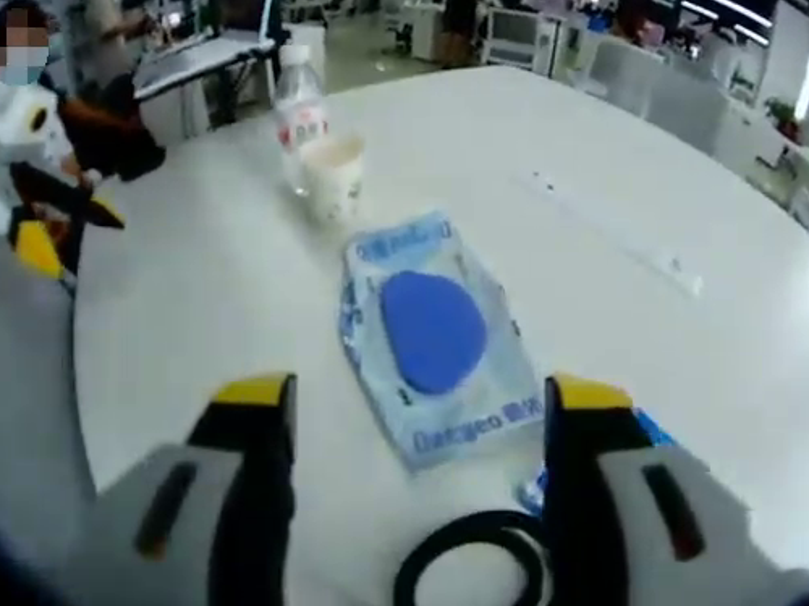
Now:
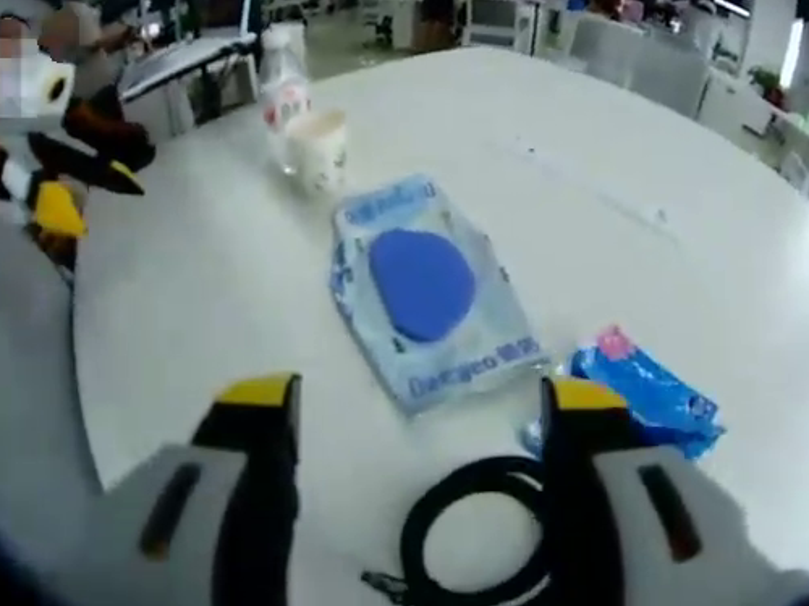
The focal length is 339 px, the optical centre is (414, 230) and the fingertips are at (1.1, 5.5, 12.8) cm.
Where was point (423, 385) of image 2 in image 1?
[427, 440]
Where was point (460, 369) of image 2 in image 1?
[465, 427]
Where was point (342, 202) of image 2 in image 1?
[354, 236]
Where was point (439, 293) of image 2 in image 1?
[449, 342]
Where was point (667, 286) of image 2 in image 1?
[674, 343]
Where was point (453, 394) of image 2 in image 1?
[457, 453]
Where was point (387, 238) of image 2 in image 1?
[399, 279]
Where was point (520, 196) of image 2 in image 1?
[536, 239]
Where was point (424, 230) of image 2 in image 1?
[437, 273]
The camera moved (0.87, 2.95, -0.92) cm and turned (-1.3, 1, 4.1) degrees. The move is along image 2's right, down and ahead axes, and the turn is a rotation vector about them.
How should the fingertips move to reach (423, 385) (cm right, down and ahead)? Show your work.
Match in image 1: (427, 440)
Lens distortion: too large to triangulate
Depth: about 19.0 cm
Right of the camera: about 0.5 cm
Down from the camera: about 9.4 cm
Offset = (right, down, depth) - fingertips = (0.5, 9.4, 19.0) - (1.1, 5.5, 12.8) = (-0.6, 3.9, 6.2) cm
Between the fingers? no
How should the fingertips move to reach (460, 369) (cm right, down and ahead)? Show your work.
Match in image 1: (465, 427)
Lens distortion: too large to triangulate
Depth: about 19.8 cm
Right of the camera: about 2.8 cm
Down from the camera: about 8.7 cm
Offset = (right, down, depth) - fingertips = (2.8, 8.7, 19.8) - (1.1, 5.5, 12.8) = (1.7, 3.2, 7.0) cm
Between the fingers? no
